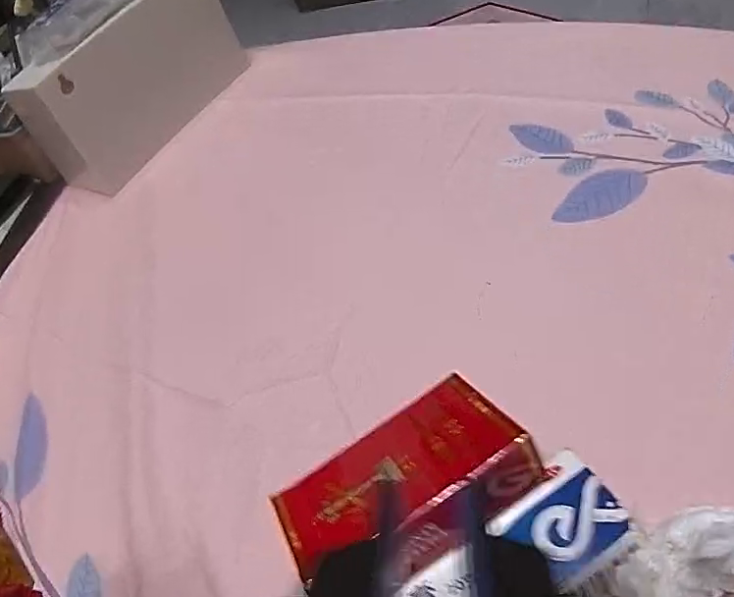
Between the spot at pixel x=526, y=183 and the spot at pixel x=2, y=79, the one closer to the camera is the spot at pixel x=526, y=183.
Measured from the camera, the spot at pixel x=66, y=583 is 24.8 cm away.
The camera is separated from the spot at pixel x=32, y=444 by 31.3 cm.
From the lens, the spot at pixel x=265, y=76 is about 50.3 cm away.
